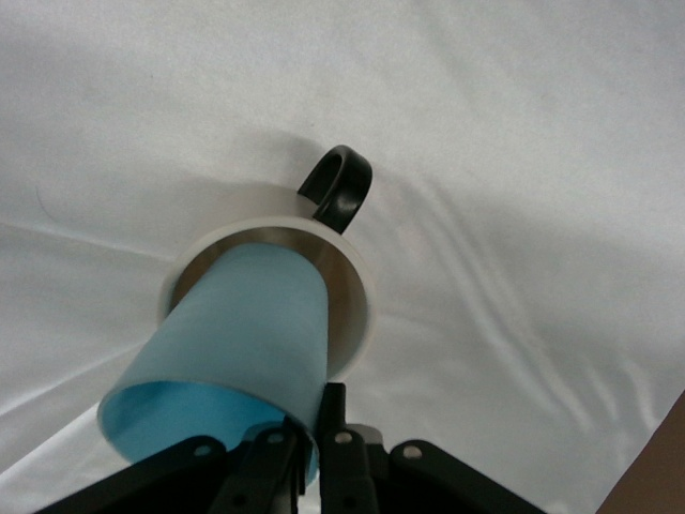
Operator: From the camera, how far is the blue cup at (242, 343)? [cm] A rough figure will do. Don't use digits.
Robot: Thirteen centimetres
Operator: From the camera, how far is the surface at (421, 63)? [cm] A rough figure will do. Don't use digits.
Robot: Twenty-four centimetres
Operator: From the camera, how far is the white mug at (358, 312)? [cm] A rough figure will do. Don't use digits.
Robot: Twenty centimetres
Operator: From the camera, how far is the surface at (247, 230)? [cm] A rough figure will do. Don't use digits.
Robot: Eighteen centimetres
Operator: From the camera, how far is the surface at (310, 426)? [cm] A rough figure will do. Don't use digits.
Robot: Thirteen centimetres
Operator: From the camera, how far is the surface at (654, 247)? [cm] A rough figure will do. Don't use digits.
Robot: Thirty-two centimetres
Operator: When you look at this photo, can you tell me which of the two, the surface at (350, 350) or the surface at (381, 119), is positioned farther away from the camera that took it?
Robot: The surface at (381, 119)
